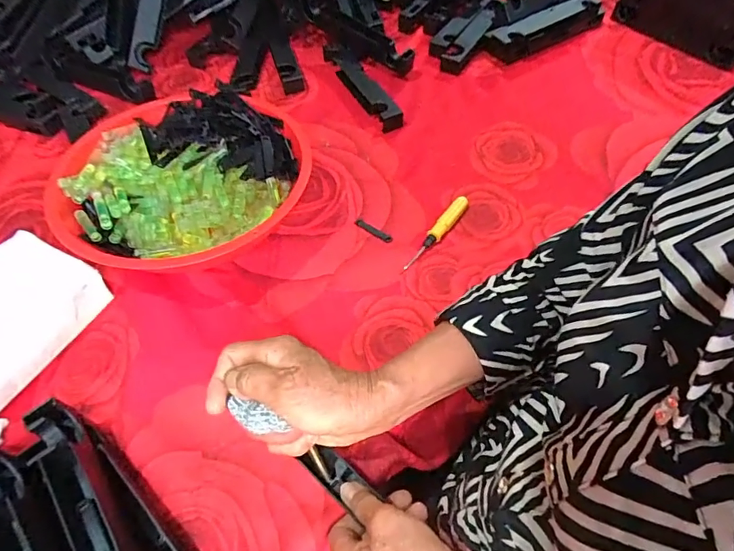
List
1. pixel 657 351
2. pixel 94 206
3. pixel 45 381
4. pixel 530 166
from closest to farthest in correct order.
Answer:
pixel 657 351, pixel 45 381, pixel 94 206, pixel 530 166

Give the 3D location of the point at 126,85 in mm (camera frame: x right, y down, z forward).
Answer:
(-337, -267, 652)

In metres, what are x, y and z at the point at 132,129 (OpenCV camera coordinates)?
(-0.253, -0.157, 0.502)

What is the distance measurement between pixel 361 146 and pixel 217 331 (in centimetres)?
30.7

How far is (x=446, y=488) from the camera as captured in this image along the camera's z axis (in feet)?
1.42

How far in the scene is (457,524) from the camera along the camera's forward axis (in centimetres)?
38.2

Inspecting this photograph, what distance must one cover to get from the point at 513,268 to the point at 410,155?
0.875 ft

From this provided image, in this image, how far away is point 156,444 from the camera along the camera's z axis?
370 mm

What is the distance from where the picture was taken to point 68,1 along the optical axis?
712 mm

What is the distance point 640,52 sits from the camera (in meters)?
0.70

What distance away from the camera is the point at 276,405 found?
0.29 metres

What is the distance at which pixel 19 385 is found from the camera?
39.9cm

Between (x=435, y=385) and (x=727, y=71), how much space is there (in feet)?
2.28

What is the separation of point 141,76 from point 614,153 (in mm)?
672

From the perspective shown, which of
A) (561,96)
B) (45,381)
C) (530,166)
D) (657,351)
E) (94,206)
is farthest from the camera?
(561,96)

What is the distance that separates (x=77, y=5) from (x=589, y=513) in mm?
908

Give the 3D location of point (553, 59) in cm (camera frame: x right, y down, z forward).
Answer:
(28.4, -32.8, 70.6)

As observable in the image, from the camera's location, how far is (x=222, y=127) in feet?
1.66

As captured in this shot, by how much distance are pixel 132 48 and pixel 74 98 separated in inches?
4.54

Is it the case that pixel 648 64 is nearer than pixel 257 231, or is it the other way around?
pixel 257 231

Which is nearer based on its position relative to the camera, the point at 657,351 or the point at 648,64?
the point at 657,351

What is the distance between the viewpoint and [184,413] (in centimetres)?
38.3
